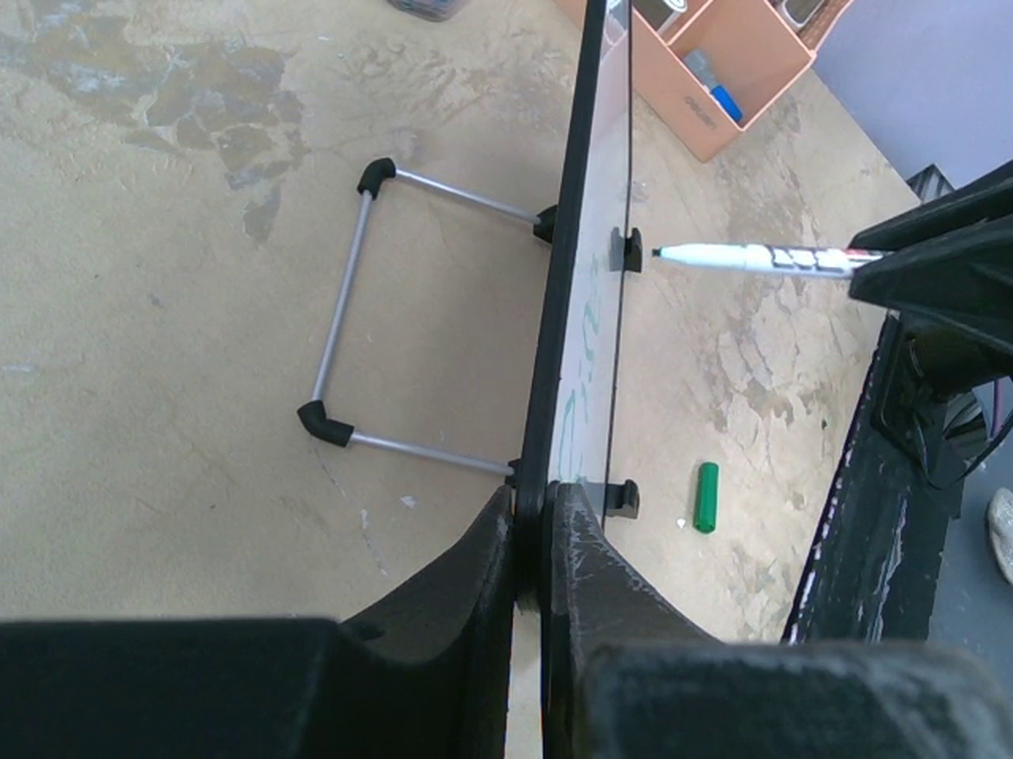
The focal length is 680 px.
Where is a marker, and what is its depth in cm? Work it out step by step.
Pixel: (763, 260)
Edge pixels: (654, 254), (862, 264)
Apparent size = √((862 - 654)² + (264 - 254)²) = 208 px
Actual size ≈ 7.1 cm
Distance = focal length × actual size / apparent size = 680 × 7.1 / 208 = 23.2 cm
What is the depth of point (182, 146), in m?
0.31
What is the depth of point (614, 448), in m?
0.39
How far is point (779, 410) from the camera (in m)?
0.48
